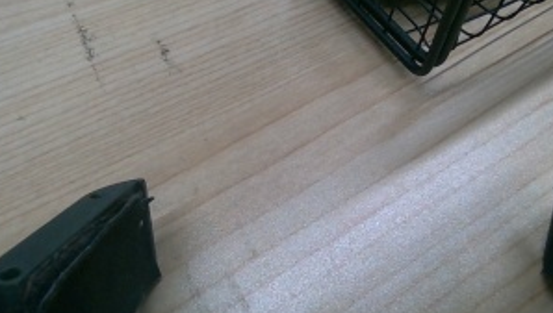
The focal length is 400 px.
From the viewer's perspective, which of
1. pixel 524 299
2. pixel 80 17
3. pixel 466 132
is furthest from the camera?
pixel 80 17

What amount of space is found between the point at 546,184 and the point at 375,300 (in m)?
0.06

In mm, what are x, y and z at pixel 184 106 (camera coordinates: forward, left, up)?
(121, 27, 15)

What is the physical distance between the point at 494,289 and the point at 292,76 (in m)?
0.08

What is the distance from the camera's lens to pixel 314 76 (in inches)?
4.85

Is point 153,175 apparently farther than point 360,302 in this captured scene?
Yes

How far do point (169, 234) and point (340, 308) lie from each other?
0.150 feet

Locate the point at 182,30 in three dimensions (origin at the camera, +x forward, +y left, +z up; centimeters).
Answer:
(13.6, 3.0, 4.1)

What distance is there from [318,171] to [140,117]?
2.14 inches

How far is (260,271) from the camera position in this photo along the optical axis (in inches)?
3.79

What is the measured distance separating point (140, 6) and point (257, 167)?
0.08 meters

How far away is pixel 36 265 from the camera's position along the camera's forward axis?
58 millimetres

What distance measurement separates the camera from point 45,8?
146 mm

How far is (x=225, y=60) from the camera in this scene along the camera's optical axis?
12.9 cm

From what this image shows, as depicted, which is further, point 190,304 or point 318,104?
point 318,104

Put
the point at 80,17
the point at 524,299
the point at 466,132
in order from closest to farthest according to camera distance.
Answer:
the point at 524,299
the point at 466,132
the point at 80,17

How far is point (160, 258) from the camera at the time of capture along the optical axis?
0.328 ft

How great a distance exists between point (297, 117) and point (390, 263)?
48mm

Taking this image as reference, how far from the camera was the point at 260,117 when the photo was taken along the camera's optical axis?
117 millimetres

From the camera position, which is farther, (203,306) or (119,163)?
(119,163)

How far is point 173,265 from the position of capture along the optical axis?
0.324 feet

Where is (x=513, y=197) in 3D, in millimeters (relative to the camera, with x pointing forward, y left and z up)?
(100, -62, -11)

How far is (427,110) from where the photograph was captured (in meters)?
0.12
